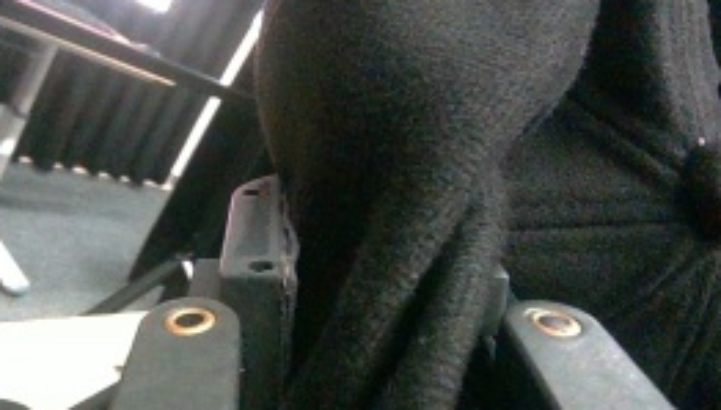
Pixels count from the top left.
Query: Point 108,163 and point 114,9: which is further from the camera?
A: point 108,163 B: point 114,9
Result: A
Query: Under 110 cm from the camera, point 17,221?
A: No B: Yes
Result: A
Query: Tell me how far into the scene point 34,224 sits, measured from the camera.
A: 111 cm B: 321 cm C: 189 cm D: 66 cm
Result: C
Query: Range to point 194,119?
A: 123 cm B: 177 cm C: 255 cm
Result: C
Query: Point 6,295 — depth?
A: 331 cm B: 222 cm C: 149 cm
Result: C
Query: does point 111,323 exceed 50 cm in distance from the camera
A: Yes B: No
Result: A
